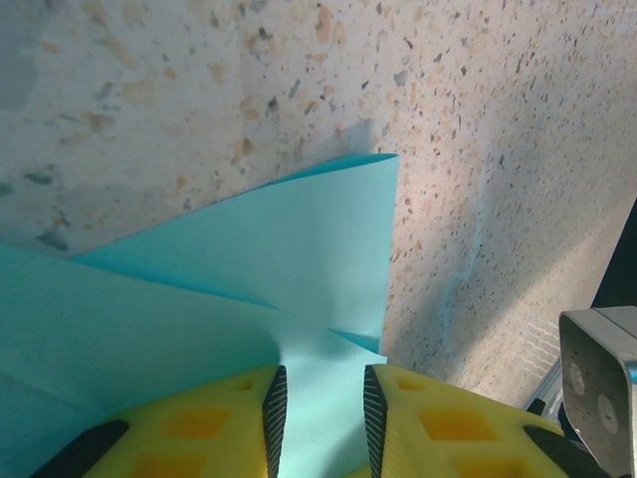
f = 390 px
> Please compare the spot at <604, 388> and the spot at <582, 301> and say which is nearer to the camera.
the spot at <604, 388>
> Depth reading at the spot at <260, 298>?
3.1 in
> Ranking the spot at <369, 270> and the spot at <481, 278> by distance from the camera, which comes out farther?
the spot at <481, 278>
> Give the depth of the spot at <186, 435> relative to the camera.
2.4 in
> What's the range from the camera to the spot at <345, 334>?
4.1 in
